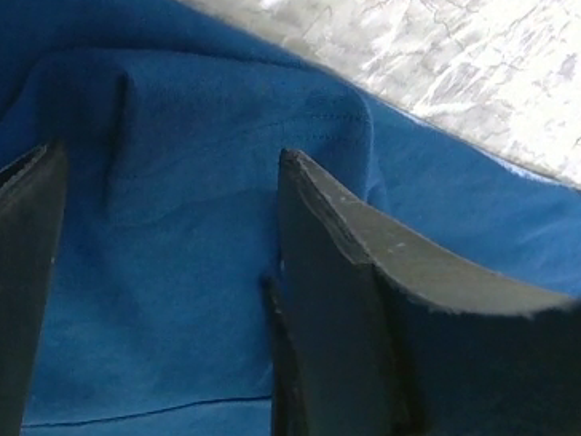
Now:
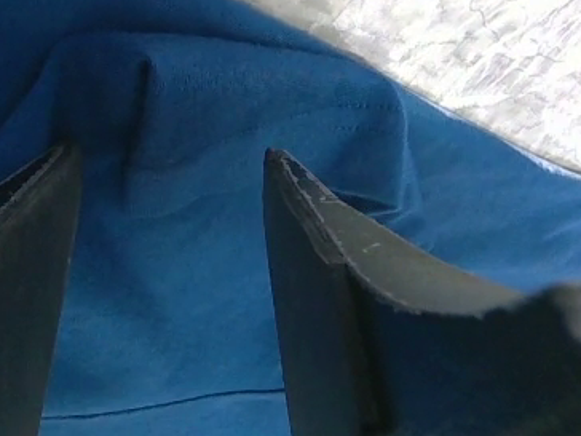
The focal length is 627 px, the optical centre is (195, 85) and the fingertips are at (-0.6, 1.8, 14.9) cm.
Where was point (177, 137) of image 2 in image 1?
[156, 148]
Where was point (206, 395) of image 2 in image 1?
[193, 403]
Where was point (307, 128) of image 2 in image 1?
[279, 138]
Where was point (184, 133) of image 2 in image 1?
[162, 144]
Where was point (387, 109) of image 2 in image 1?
[355, 119]
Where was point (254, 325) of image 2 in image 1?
[238, 334]
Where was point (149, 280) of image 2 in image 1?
[133, 288]
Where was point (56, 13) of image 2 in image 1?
[40, 31]
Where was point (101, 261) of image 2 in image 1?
[86, 268]
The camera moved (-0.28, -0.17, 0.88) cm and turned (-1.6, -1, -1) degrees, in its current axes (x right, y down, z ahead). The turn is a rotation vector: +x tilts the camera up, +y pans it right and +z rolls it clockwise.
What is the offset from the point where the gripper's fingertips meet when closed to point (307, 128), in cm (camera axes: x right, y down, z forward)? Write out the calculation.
Match in image 1: (279, 138)
Lens distortion: small, but the point shifts too little to triangulate reliably
Estimated depth ≈ 17.6 cm
Right of the camera = (x − centre x) × depth / focal length = (307 − 195) × 17.6 / 627 = 3.1 cm
Down from the camera = (y − centre y) × depth / focal length = (128 − 85) × 17.6 / 627 = 1.2 cm
From the fingertips = (right, down, depth) − fingertips = (3.1, 1.2, 17.6) − (-0.6, 1.8, 14.9) = (3.7, -0.6, 2.7) cm
If I closed now, would that point be between the fingertips? no
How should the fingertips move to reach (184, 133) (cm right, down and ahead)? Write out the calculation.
Match in image 1: (162, 144)
Lens distortion: small, but the point shifts too little to triangulate reliably
Estimated depth ≈ 15.6 cm
Right of the camera = (x − centre x) × depth / focal length = (184 − 195) × 15.6 / 627 = -0.3 cm
Down from the camera = (y − centre y) × depth / focal length = (133 − 85) × 15.6 / 627 = 1.2 cm
From the fingertips = (right, down, depth) − fingertips = (-0.3, 1.2, 15.6) − (-0.6, 1.8, 14.9) = (0.3, -0.6, 0.7) cm
If I closed now, would that point be between the fingertips? maybe
